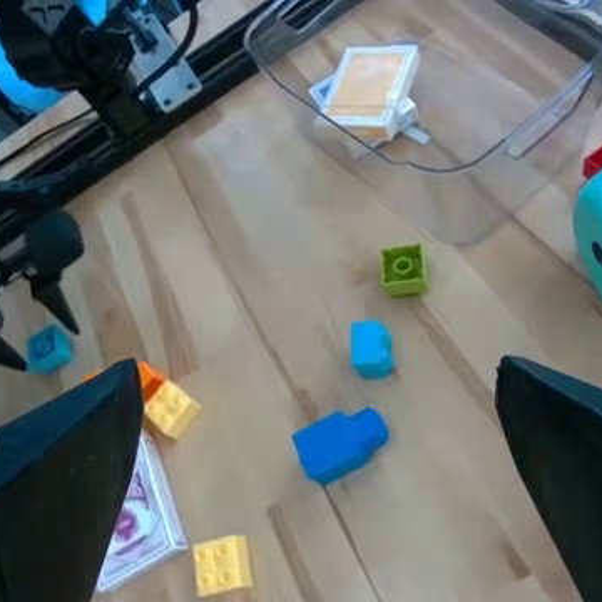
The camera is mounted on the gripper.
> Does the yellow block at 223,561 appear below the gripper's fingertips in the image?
Yes.
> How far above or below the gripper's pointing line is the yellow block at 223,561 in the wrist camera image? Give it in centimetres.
23.1 centimetres down.
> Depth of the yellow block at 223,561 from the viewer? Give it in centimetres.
35.6 centimetres.
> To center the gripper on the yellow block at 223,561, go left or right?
Left.
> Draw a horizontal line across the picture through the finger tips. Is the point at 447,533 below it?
Yes.
